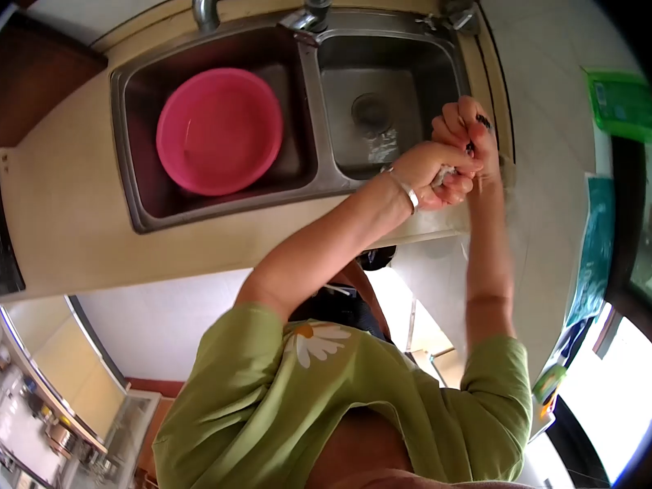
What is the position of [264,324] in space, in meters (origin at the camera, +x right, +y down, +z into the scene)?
(-0.058, 0.077, 0.225)

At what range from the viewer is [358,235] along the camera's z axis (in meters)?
0.258

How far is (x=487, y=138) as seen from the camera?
0.207m

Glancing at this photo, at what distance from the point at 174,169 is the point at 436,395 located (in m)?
0.624

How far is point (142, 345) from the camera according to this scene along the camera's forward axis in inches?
54.27

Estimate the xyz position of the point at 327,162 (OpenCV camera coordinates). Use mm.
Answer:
(5, -144, 427)

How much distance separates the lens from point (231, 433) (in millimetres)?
119

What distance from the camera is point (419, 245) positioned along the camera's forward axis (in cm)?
105.5

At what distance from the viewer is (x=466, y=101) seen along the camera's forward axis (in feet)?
0.662

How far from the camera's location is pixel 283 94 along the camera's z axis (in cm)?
54.1

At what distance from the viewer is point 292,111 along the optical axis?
0.555 meters

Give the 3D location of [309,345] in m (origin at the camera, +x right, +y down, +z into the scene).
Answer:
(-0.016, 0.107, 0.253)

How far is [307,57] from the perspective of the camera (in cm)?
35.8
